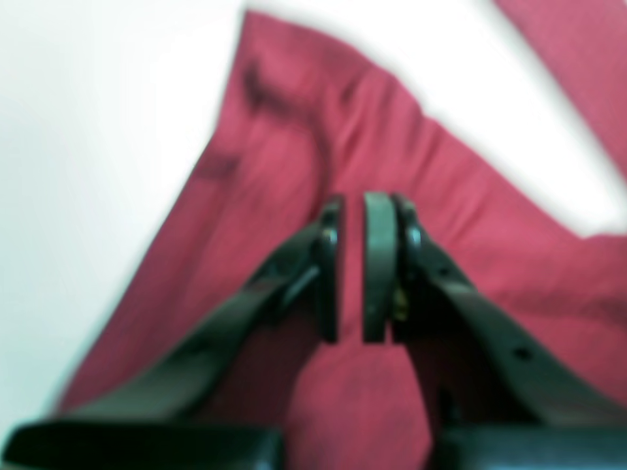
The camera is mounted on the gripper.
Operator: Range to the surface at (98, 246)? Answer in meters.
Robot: about 0.178 m
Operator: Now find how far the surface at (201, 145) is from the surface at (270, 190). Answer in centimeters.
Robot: about 4.2 cm
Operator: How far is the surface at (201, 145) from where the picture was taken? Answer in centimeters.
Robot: about 19.5 cm
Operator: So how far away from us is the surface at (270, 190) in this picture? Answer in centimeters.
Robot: about 19.5 cm
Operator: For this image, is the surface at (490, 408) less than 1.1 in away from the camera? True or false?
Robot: false
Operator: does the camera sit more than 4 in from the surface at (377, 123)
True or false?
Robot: true
